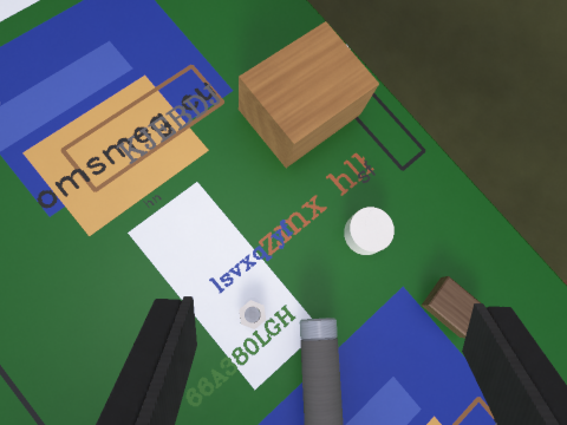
1. Could you work out the distance between the cap @ (369, 230) and the nut @ (261, 314)? Report lengths in centimetres.
7.1 cm
2. how far between the block @ (450, 305) and the marker @ (320, 372)
Report lengths in centimetres.
8.0 cm
3. How far is point (299, 52) from point (123, 65)? Report lengths in centimetres.
10.3 cm
4. How far is point (28, 288) located from point (266, 268)? Report lengths in centimetres.
11.8 cm
5. how far away is the marker @ (320, 372) from the camera in this shot
Report lengths in centimetres.
21.0 cm
